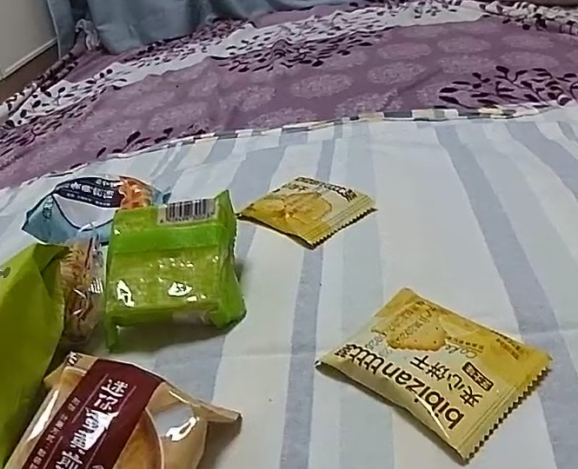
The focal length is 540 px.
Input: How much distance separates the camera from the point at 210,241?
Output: 24.9 cm
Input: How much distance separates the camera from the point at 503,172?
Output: 34.1 cm
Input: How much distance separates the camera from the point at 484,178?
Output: 33.7 cm
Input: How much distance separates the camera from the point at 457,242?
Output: 27.1 cm
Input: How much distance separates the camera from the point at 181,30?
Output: 140.0 cm
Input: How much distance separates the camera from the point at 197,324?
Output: 25.1 cm
